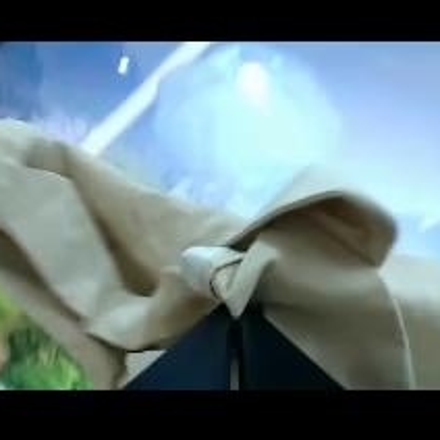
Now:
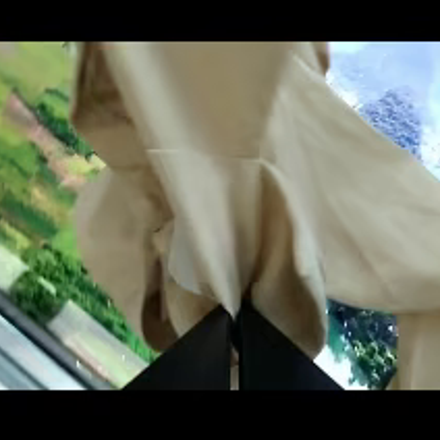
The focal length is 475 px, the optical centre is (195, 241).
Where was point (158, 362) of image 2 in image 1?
on the gripper
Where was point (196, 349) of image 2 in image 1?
on the gripper
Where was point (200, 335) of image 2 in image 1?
on the gripper
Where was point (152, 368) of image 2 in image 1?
on the gripper
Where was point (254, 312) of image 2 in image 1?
on the gripper
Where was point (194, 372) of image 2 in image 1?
on the gripper
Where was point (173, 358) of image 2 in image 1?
on the gripper
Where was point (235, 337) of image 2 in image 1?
on the gripper
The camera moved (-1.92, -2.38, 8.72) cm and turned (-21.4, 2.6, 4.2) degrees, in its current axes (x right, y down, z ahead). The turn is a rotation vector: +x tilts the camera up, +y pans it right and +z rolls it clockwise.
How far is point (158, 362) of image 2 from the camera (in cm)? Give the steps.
In image 1: it moves with the camera, so can't triangulate
Depth by eye ≈ 11.6 cm
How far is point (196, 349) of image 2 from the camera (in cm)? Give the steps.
In image 1: it moves with the camera, so can't triangulate
Depth by eye ≈ 12.3 cm
